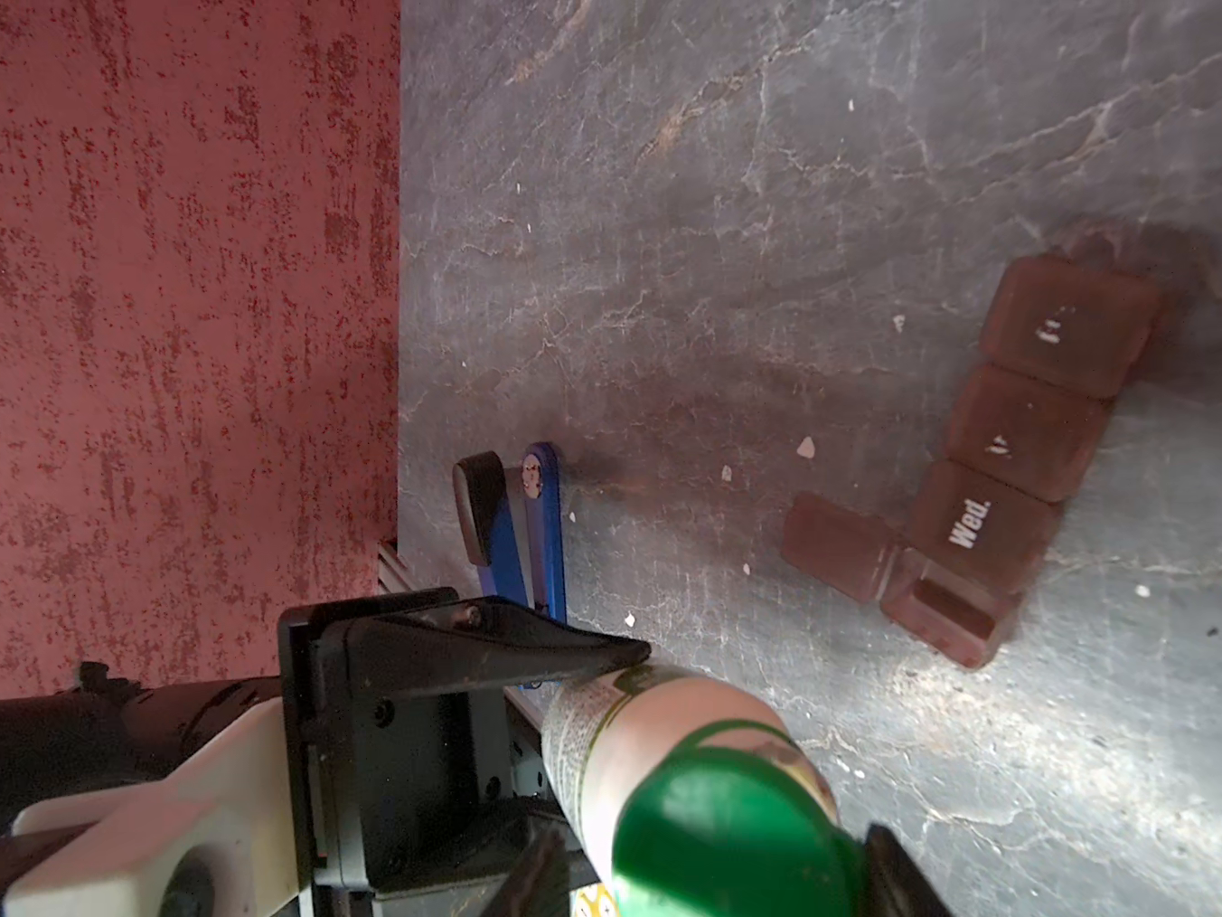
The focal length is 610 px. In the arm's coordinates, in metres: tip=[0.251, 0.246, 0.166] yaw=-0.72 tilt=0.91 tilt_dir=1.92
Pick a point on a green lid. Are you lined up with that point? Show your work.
Green lid: pixel (734, 865)
Spot straight below the gripper: (706, 863)
Gap right in the image ~ 0.005 m
Gap up in the image ~ 0.002 m
Image right, in the arm's axes = (cos(yaw), sin(yaw)) = (cos(-0.72), sin(-0.72)) = (0.752, -0.659)
Image up, in the arm's axes = (-sin(yaw), cos(yaw)) = (0.659, 0.752)
Move = gap right * image right + gap up * image up = 0.005 * (0.752, -0.659) + 0.002 * (0.659, 0.752) = (0.005, -0.002) m
Goal = tip + move = (0.251, 0.246) + (0.005, -0.002) = (0.256, 0.244) m
Length of the move = sqrt(0.005**2 + (-0.002)**2) = 0.005 m
Lined up (within 0.02 m)? 0.005 < 0.02, so yes
